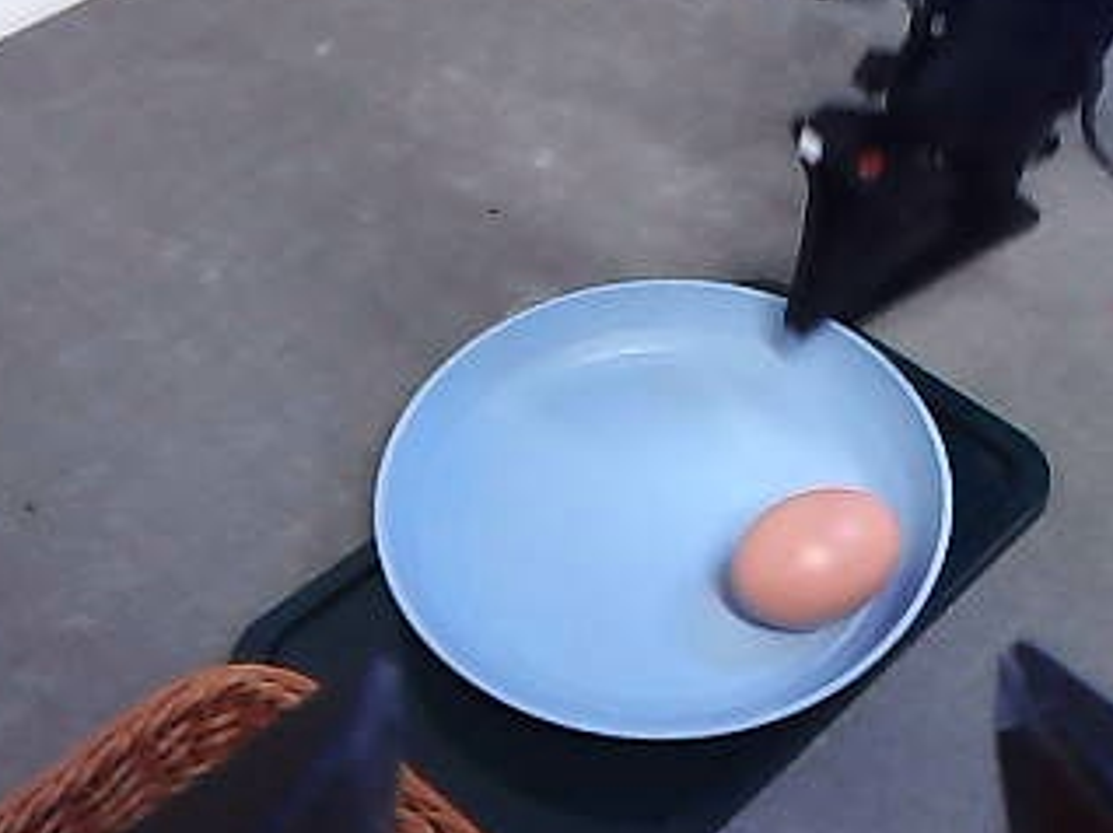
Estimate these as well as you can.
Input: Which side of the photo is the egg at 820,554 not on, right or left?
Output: left
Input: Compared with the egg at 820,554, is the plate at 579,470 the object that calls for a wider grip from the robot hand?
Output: yes
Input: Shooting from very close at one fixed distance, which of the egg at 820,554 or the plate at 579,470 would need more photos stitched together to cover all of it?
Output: the plate
